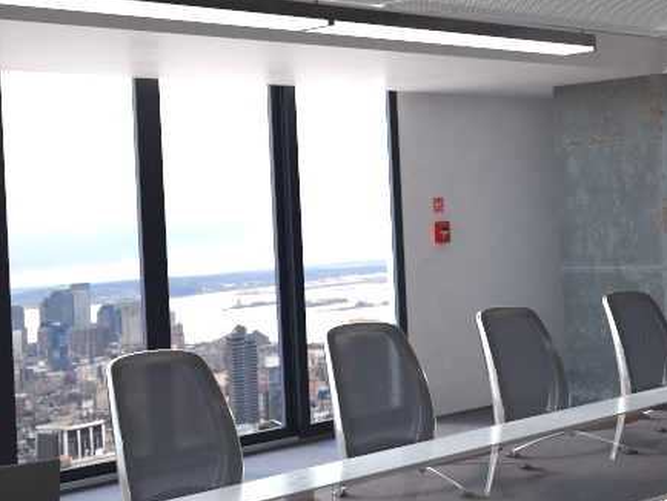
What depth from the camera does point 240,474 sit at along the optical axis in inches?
189

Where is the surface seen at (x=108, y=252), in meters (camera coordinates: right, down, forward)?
(-1.42, 0.01, 8.82)

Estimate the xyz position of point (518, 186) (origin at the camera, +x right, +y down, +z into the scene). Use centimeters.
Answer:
(158, -54, 1151)

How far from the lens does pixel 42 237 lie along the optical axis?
849 cm

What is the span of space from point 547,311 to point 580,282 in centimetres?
142

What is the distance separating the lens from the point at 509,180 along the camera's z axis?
37.5 feet

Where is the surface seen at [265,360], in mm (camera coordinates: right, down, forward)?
(-475, 771, 9685)

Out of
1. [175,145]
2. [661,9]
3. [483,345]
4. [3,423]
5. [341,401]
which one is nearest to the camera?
[661,9]

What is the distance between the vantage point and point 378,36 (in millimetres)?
6448

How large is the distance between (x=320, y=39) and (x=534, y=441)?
10.5ft

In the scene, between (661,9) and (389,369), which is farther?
(389,369)

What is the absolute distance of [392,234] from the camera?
34.4 feet

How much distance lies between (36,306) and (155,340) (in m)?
0.90

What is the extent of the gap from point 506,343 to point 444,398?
16.3ft

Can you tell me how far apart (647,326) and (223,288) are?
11.8 ft

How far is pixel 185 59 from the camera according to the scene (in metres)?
7.82

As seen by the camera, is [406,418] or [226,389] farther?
[226,389]

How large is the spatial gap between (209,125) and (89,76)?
0.98m

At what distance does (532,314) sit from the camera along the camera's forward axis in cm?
615

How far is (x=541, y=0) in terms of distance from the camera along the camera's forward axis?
4.65 m

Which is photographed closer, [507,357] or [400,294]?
[507,357]

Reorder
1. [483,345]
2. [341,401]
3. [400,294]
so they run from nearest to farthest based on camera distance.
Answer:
[341,401], [483,345], [400,294]

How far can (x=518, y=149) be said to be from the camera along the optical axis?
1152 cm
